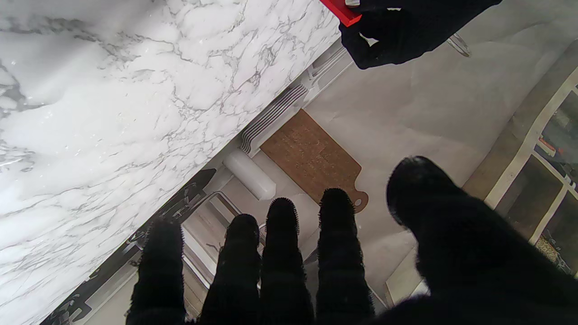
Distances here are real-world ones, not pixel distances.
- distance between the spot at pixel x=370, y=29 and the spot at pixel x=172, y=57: 19.9 cm.
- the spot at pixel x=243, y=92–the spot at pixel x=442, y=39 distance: 29.3 cm.
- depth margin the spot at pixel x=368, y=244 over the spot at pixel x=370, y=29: 41.1 cm.
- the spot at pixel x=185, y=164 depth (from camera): 47.3 cm.
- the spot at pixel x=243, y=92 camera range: 42.7 cm.
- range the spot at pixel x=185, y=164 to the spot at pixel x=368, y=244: 51.0 cm.
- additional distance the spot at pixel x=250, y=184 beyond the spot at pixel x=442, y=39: 42.2 cm.
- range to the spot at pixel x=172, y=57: 21.5 cm.
